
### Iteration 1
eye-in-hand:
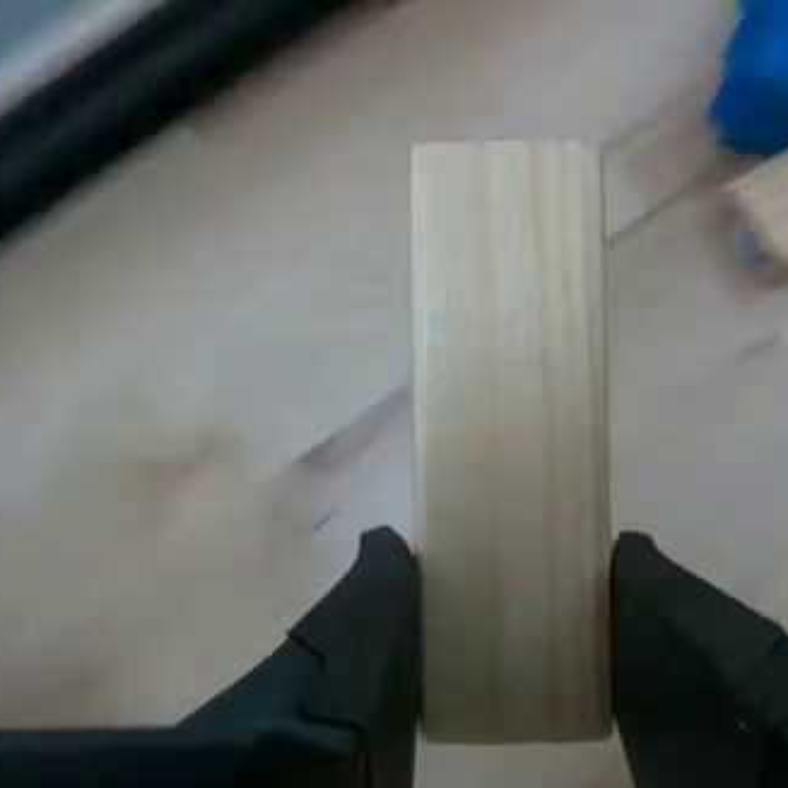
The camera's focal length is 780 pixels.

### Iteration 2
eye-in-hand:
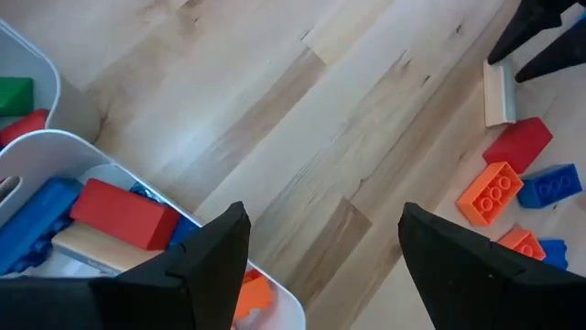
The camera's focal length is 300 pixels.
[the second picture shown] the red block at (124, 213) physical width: 3.1 cm.
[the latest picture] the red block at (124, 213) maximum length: 6.5 cm.
